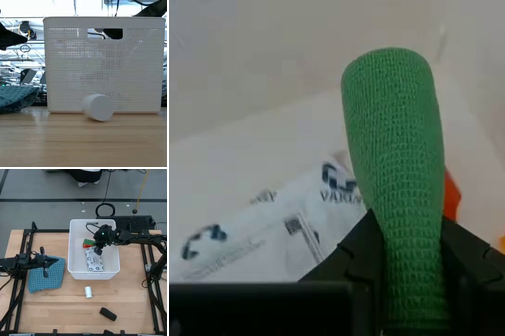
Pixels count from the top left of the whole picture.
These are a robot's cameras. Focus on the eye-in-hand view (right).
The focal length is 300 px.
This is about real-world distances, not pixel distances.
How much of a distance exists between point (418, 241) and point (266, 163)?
6.82 inches

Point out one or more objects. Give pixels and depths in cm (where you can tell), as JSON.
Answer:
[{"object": "red bottle", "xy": [451, 198]}, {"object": "white printed packet", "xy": [249, 237]}, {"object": "green block", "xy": [392, 121], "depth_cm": 9.8}]

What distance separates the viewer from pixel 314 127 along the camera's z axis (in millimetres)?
246

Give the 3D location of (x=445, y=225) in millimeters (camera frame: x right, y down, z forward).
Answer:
(31, 17, 84)

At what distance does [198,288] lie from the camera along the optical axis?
38mm

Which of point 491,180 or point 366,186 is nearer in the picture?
point 366,186

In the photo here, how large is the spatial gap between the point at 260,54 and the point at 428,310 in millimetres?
186

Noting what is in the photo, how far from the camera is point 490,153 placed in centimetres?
23.8

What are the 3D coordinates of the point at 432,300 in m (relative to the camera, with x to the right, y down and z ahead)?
(0.024, 0.033, 0.074)

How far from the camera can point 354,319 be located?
0.124 ft

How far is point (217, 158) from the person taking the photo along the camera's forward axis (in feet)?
0.777

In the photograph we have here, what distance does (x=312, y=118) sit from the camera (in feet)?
0.821

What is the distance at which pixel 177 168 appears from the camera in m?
0.235

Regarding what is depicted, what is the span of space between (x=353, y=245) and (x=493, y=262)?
0.106ft

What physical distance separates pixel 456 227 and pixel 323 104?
19.0 centimetres

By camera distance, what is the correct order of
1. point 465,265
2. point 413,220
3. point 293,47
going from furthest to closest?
1. point 293,47
2. point 413,220
3. point 465,265

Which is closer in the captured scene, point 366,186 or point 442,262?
point 442,262

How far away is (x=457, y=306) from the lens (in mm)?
66
